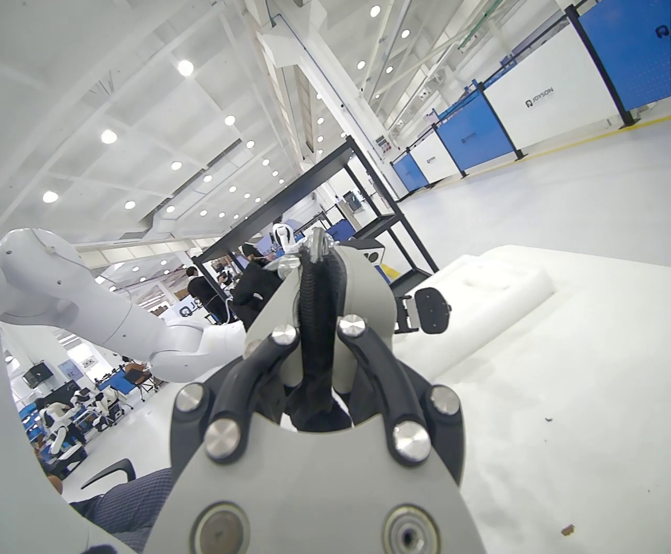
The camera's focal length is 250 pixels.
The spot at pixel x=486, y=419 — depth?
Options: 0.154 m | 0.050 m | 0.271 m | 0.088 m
0.271 m
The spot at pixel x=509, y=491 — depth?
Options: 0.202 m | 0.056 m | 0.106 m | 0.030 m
0.202 m
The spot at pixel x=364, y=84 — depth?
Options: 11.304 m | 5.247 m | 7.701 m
5.247 m
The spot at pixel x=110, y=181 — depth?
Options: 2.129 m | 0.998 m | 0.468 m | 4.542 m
4.542 m
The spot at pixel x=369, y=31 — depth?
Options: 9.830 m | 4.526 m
4.526 m
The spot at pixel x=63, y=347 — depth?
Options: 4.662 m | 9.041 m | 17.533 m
4.662 m
